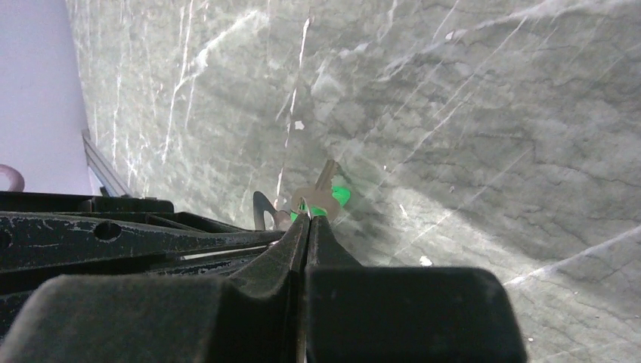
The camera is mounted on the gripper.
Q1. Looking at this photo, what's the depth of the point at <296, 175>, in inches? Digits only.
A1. 8.9

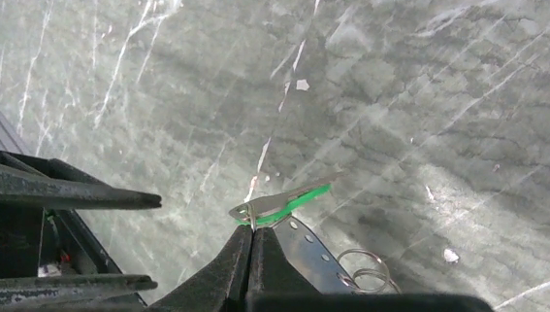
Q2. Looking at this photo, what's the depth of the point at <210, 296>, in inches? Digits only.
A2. 3.2

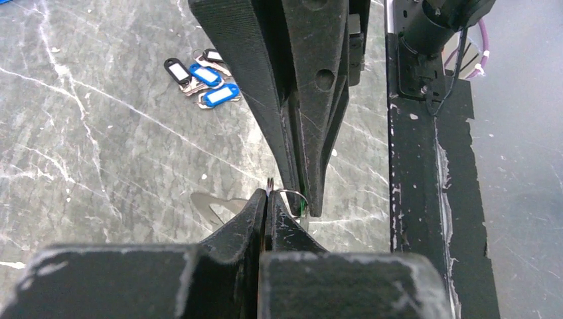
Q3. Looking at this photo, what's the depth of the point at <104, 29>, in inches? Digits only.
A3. 15.4

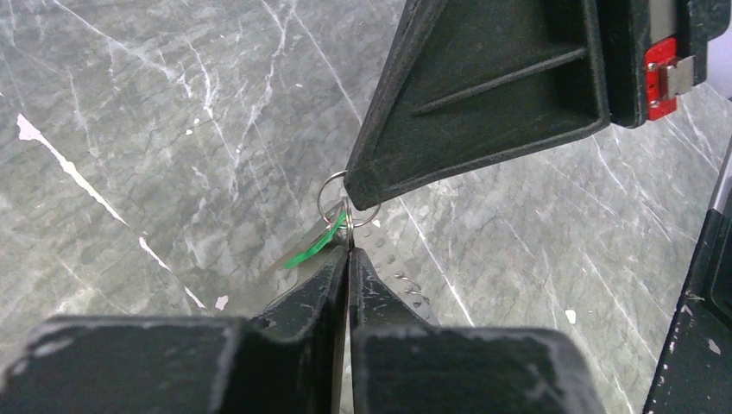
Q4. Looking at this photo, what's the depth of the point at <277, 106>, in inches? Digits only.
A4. 11.2

